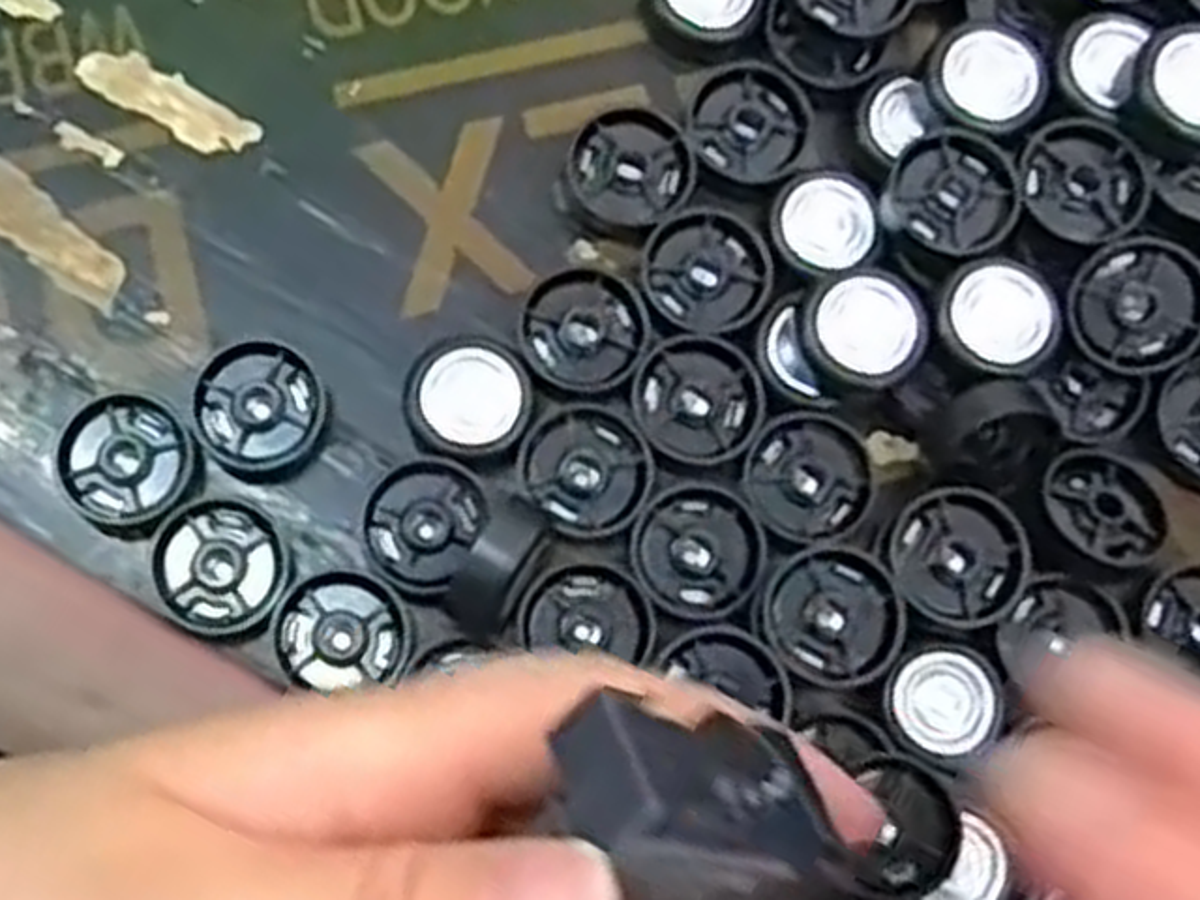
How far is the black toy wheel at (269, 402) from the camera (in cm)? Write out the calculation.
Endpoints: (261, 339), (261, 482)
True span ≈ 2.6 cm
Apparent span = 482 − 339 = 143 px
Focal length ≈ 1500 px
Depth = focal length × true span / apparent span = 1500 × 2.6 / 143 = 27.3 cm
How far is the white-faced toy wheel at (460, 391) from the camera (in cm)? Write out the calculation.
Endpoints: (403, 398), (533, 398)
True span ≈ 2.4 cm
Apparent span = 533 − 403 = 130 px
Depth = focal length × true span / apparent span = 1500 × 2.4 / 130 = 27.7 cm
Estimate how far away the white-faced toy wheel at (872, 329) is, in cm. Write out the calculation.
Endpoints: (802, 331), (928, 331)
True span ≈ 2.3 cm
Apparent span = 928 − 802 = 126 px
Depth = focal length × true span / apparent span = 1500 × 2.3 / 126 = 27.4 cm
